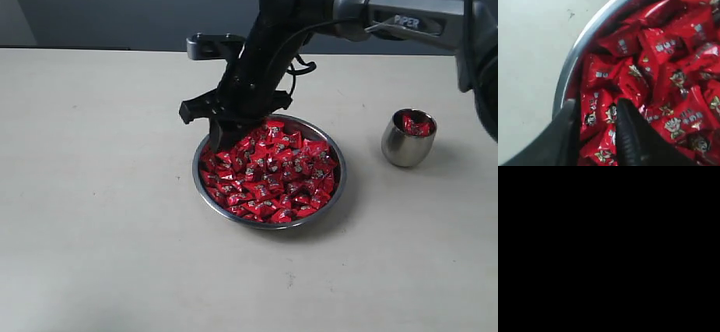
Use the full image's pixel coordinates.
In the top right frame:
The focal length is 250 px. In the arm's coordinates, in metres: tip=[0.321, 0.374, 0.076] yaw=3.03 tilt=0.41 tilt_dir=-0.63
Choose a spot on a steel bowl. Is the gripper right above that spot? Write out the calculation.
Steel bowl: pixel (605, 9)
Spot straight below the gripper: (626, 84)
Error right in the image ≈ -0.016 m
Error up in the image ≈ 0.051 m
Image right, in the arm's axes = (cos(yaw), sin(yaw)) = (cos(3.03), sin(3.03)) = (-0.994, 0.111)
Image up, in the arm's axes = (-sin(yaw), cos(yaw)) = (-0.111, -0.994)
Move = error right · image right + error up · image up = -0.016 · (-0.994, 0.111) + 0.051 · (-0.111, -0.994) = (0.010, -0.052) m
Goal = tip + move = (0.321, 0.374) + (0.010, -0.052) = (0.331, 0.322) m
Length of the move = √(0.010² + (-0.052)²) = 0.053 m
Lined up (within 0.02 m)? 0.053 ≥ 0.02, so no
